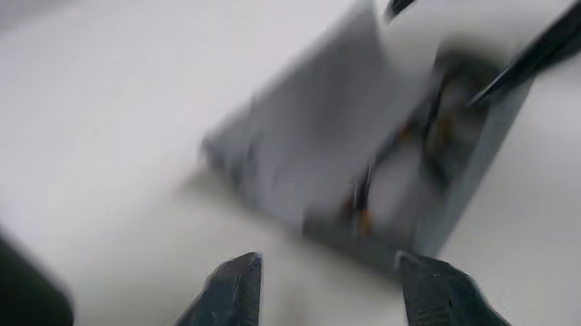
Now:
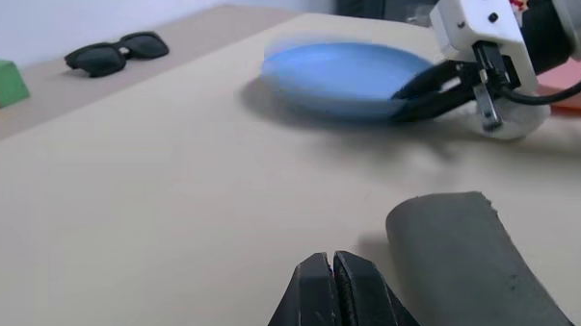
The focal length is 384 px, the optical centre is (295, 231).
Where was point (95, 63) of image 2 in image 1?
out of view
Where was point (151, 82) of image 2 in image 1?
out of view
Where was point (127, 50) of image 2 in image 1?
out of view
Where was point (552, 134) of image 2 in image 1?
out of view
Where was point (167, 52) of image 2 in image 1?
out of view
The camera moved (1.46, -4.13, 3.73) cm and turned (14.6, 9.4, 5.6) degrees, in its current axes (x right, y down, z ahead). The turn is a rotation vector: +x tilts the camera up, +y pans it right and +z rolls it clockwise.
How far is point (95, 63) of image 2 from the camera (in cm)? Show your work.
Match in image 1: out of view, so can't triangulate
Depth by eye ~ 48.2 cm
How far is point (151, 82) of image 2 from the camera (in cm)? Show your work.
Match in image 1: out of view, so can't triangulate
Depth by eye ~ 45.9 cm
